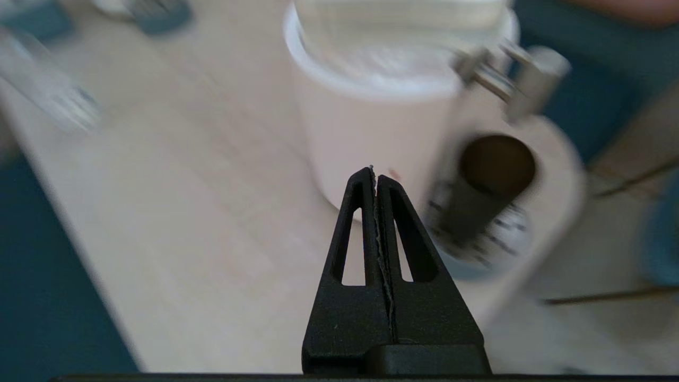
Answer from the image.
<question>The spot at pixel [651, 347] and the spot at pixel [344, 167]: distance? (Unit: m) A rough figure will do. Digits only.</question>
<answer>1.21</answer>
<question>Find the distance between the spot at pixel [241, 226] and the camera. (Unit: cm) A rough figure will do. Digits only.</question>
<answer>47</answer>
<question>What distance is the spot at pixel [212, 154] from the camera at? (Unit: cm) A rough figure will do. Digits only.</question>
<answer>54</answer>
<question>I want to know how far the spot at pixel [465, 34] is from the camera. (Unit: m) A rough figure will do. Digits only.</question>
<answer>0.26</answer>
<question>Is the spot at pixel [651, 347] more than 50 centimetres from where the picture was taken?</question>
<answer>Yes</answer>
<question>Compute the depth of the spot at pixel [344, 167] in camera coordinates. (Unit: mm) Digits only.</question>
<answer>371</answer>
